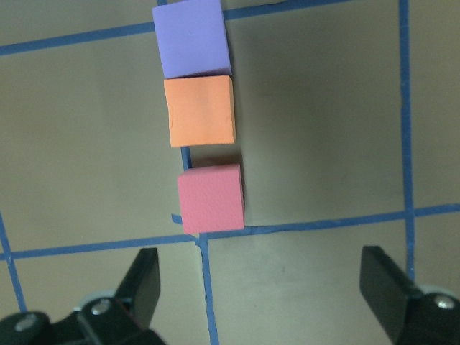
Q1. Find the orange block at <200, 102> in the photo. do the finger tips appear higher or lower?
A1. The finger tips are lower in the photo.

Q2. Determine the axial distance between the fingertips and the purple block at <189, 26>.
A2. That'd be 156 millimetres.

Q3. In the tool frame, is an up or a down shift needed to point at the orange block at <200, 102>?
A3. Go up.

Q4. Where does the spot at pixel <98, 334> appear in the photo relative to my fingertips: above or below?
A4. The spot at pixel <98, 334> appears below the fingertips in the photo.

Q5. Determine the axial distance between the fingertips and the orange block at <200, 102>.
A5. That'd be 158 millimetres.

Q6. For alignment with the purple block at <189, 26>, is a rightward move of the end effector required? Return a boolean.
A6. false

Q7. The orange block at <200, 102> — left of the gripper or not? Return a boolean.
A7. true

